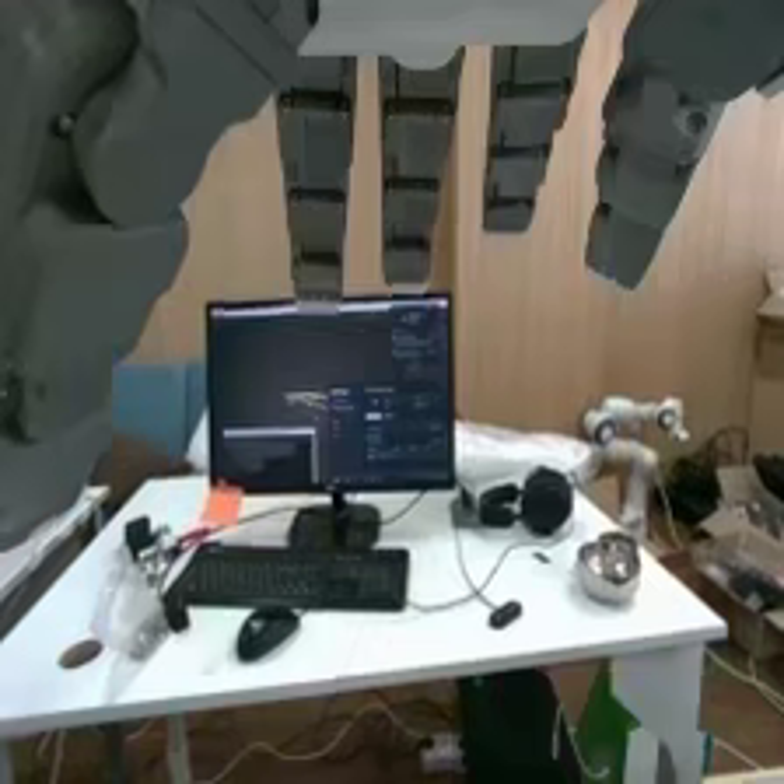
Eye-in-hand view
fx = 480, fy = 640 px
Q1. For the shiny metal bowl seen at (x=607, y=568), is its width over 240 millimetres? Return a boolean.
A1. false

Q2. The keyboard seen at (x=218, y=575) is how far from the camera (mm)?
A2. It's 916 millimetres away.

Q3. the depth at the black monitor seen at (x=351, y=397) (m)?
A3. Around 1.047 metres.

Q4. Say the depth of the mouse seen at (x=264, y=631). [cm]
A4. Close to 75.1 centimetres.

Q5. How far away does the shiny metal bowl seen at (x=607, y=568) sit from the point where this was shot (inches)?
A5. Roughly 33.7 inches.

